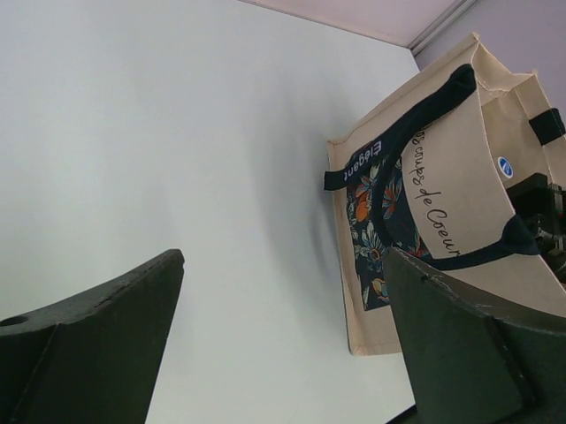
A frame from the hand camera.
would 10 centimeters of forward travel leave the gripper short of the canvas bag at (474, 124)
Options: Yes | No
Yes
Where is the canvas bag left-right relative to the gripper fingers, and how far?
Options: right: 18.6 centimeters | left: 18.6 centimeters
right: 18.6 centimeters
